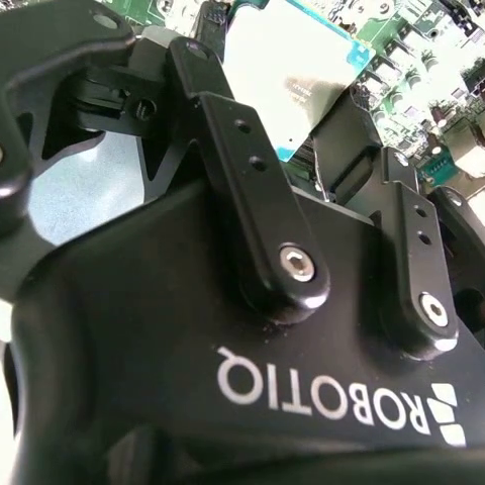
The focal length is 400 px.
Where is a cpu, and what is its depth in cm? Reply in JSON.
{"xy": [286, 71], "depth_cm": 15.1}
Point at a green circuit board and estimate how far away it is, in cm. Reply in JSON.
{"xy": [407, 52], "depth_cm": 21.5}
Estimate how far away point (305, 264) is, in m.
0.073
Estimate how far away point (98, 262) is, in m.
0.064
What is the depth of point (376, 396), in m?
0.071
